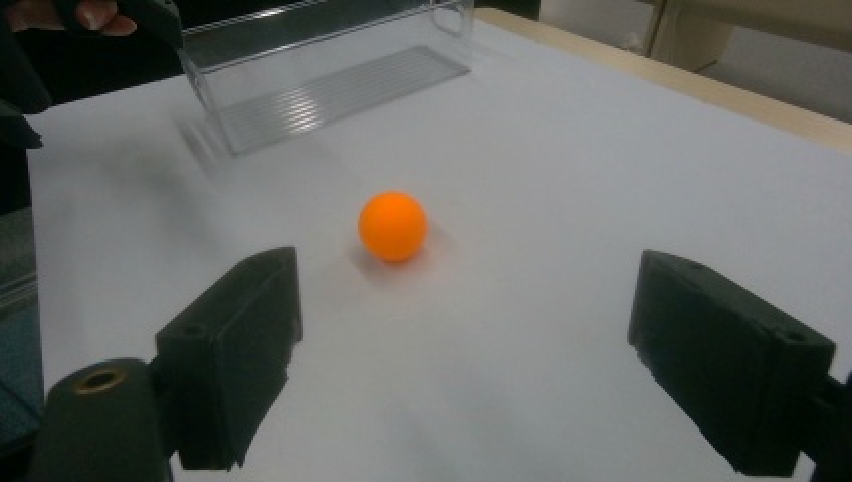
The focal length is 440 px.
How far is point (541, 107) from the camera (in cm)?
39.3
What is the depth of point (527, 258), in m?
0.26
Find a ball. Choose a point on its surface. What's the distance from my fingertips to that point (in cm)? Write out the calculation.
Where the fingertips would meet: at (459, 266), depth: about 11.2 cm
Ball: at (392, 227), depth: about 24.1 cm
Ahead = object depth - fingertip depth = 24.1 - 11.2 = 12.9 cm
Right of the fingertips: about -2.7 cm
Down from the fingertips: about -1.4 cm
Straight-line distance = sqrt(ahead^2 + right^2 + down^2) = sqrt(12.9^2 + (-2.7)^2 + (-1.4)^2) = 13.3 cm
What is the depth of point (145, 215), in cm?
31.0
